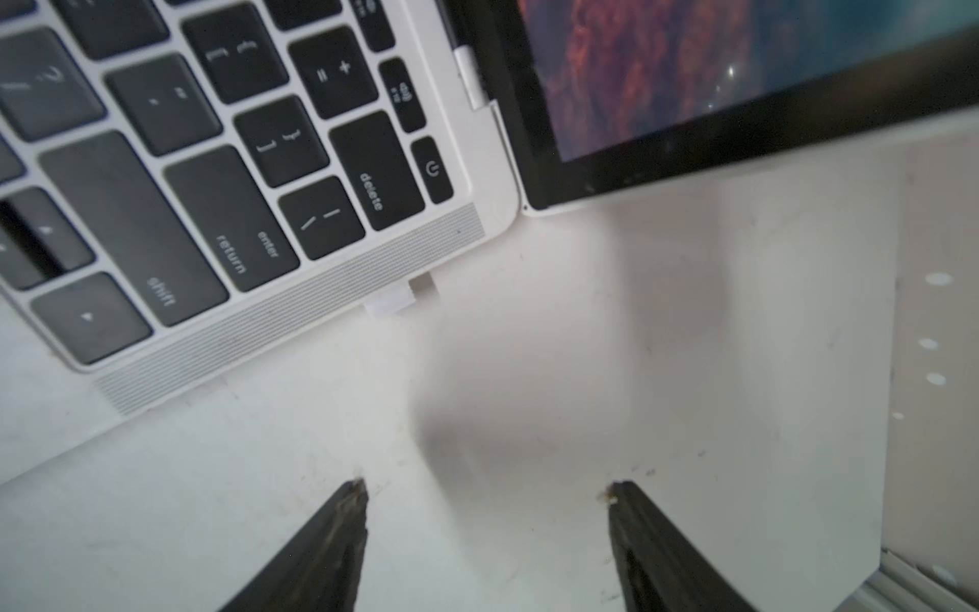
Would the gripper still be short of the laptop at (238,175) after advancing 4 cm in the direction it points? No.
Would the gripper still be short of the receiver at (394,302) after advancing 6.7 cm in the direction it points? No.
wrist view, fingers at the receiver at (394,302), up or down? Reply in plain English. For the jaws to point directly at the receiver at (394,302), the camera frame direction is up.
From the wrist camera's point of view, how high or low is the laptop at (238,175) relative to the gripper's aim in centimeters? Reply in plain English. For the arm to point straight at the laptop at (238,175), its up/down shift in the gripper's own frame is 7.6 cm up.
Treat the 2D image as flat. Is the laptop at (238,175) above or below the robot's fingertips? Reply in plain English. The laptop at (238,175) appears above the robot's fingertips in the 2D image.
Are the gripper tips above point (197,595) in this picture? Yes.
